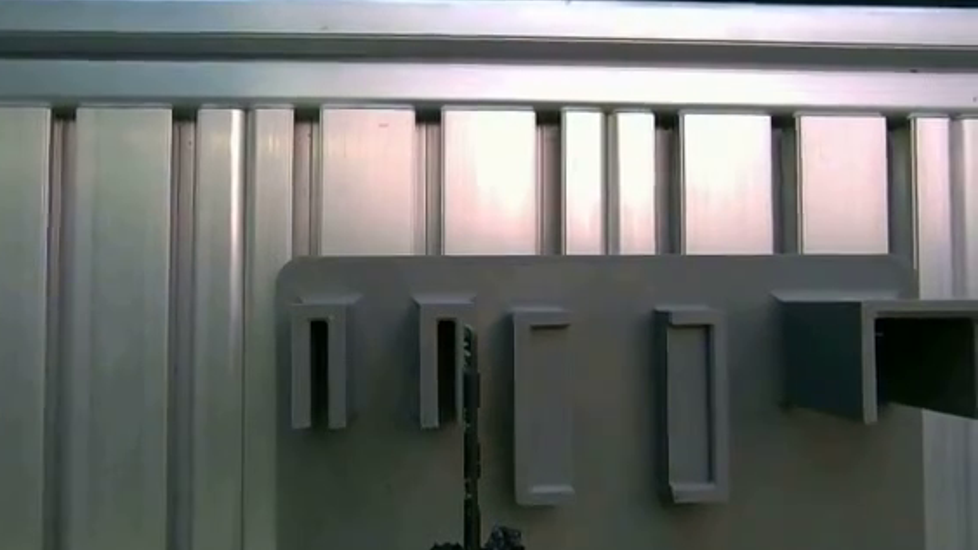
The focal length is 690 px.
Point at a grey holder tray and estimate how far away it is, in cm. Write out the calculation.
Position in the image: (690, 469)
Edge pixels: (278, 470), (921, 470)
Apparent size = 921 - 278 = 643 px
Actual size ≈ 20.7 cm
Distance = focal length × actual size / apparent size = 690 × 20.7 / 643 = 22.2 cm
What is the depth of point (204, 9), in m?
0.22
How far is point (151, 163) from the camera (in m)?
0.22
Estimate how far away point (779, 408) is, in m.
0.22
